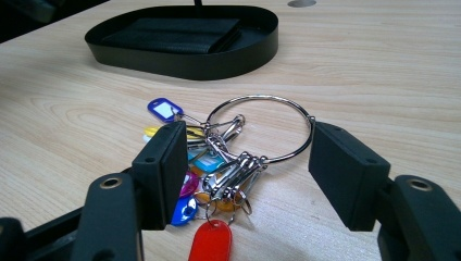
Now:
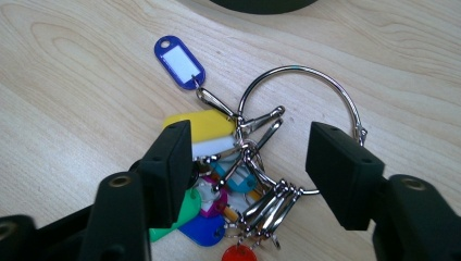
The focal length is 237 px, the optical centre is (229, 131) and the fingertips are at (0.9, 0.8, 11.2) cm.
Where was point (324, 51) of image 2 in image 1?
[272, 87]
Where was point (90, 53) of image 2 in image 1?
[102, 117]
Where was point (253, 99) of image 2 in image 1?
[219, 118]
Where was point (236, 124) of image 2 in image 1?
[204, 129]
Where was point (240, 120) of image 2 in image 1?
[208, 125]
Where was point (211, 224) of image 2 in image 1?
[182, 203]
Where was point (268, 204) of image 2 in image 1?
[231, 170]
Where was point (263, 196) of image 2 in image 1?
[226, 164]
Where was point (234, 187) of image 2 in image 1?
[202, 167]
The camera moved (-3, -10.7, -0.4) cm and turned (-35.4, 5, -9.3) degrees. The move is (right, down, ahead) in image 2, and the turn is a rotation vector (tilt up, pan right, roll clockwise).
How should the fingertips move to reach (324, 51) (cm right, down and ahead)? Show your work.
Match in image 1: (272, 87)
Lens distortion: small
Without the rotation = (272, 87) rotated by (35.4, -5, 9.3) degrees = (287, -99)
Parallax in y = -99 − 51 = -150 px
Pixels from centre = -99 − 131 = -230 px
Depth = (focal length × move down − pixels from centre × move ahead) ÷ parallax = (237 × (-10.7) − (-230) × (-0.4)) ÷ (-150) = (-2535.9 − 92) ÷ (-150) = -2627.9 ÷ (-150) = 17.5 cm
Right of the camera = (x − centre x) × depth ÷ focal length = (324 − 229) × 17.5 ÷ 237 = 7.0 cm
Down from the camera = (y − centre y) × depth ÷ focal length = (51 − 131) × 17.5 ÷ 237 = -5.9 cm
Offset = (right, down, depth) − fingertips = (7.0, -5.9, 17.5) − (0.9, 0.8, 11.2) = (6.1, -6.7, 6.3) cm
Between the fingers? no
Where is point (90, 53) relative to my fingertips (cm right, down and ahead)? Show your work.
Match in image 1: (102, 117)
Lens distortion: small
Without the rotation = (102, 117) rotated by (35.4, -5, 9.3) degrees = (45, -102)
Parallax in y = -102 − 53 = -155 px
Pixels from centre = -102 − 131 = -233 px
Depth = (focal length × move down − pixels from centre × move ahead) ÷ parallax = (237 × (-10.7) − (-233) × (-0.4)) ÷ (-155) = (-2535.9 − 93.2) ÷ (-155) = -2629.1 ÷ (-155) = 17.0 cm
Right of the camera = (x − centre x) × depth ÷ focal length = (90 − 229) × 17.0 ÷ 237 = -10.0 cm
Down from the camera = (y − centre y) × depth ÷ focal length = (53 − 131) × 17.0 ÷ 237 = -5.6 cm
Offset = (right, down, depth) − fingertips = (-10.0, -5.6, 17.0) − (0.9, 0.8, 11.2) = (-10.9, -6.4, 5.8) cm
Between the fingers? no
